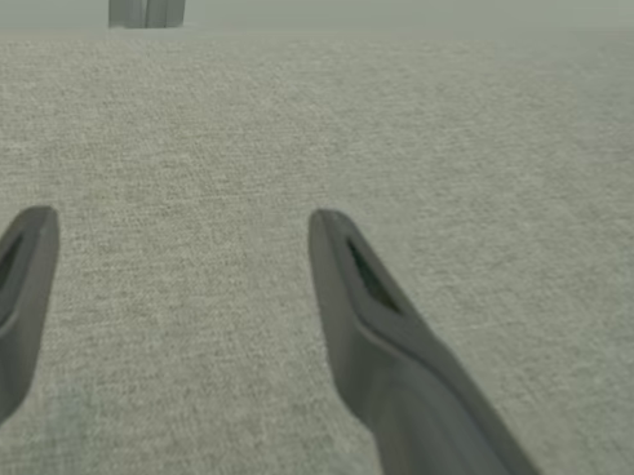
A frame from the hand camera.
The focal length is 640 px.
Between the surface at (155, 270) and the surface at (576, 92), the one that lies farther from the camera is the surface at (576, 92).
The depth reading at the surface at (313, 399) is 14.0 centimetres.
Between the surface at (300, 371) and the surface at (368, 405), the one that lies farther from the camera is the surface at (300, 371).
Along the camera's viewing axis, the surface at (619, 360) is 17.2 centimetres out.
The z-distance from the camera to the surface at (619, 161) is 25.4 centimetres.
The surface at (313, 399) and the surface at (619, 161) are 16.9 centimetres apart.
